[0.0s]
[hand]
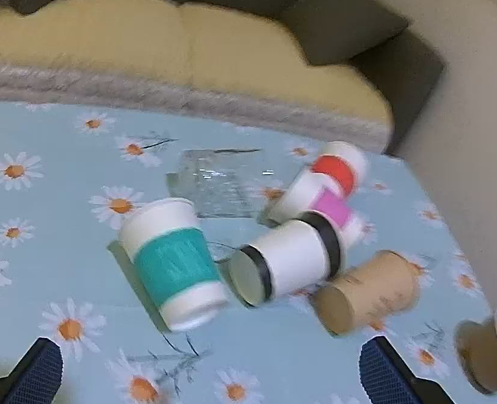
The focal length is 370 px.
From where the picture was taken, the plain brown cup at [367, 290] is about 33.2 cm away.
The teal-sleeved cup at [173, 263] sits 27.8 cm from the camera.
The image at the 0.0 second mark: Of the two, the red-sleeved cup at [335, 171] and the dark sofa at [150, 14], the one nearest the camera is the red-sleeved cup.
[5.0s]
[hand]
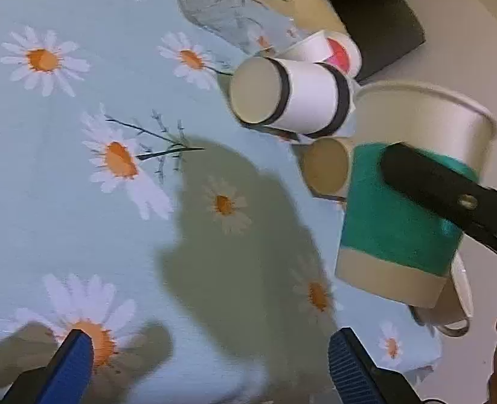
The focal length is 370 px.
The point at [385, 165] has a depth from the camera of 14.3 cm.
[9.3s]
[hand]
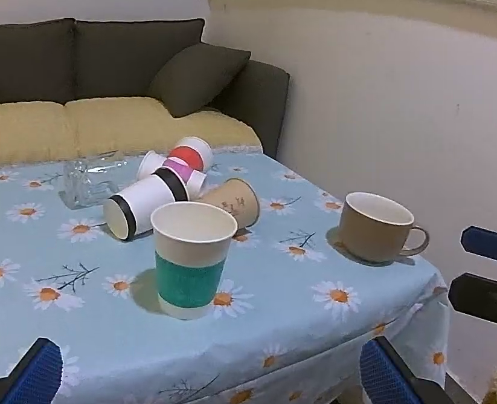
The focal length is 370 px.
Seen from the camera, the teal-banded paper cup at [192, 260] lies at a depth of 30.0 cm.
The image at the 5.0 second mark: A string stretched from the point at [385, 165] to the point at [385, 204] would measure 1.7 cm.
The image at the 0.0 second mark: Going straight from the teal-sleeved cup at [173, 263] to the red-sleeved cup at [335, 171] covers 25.9 cm.
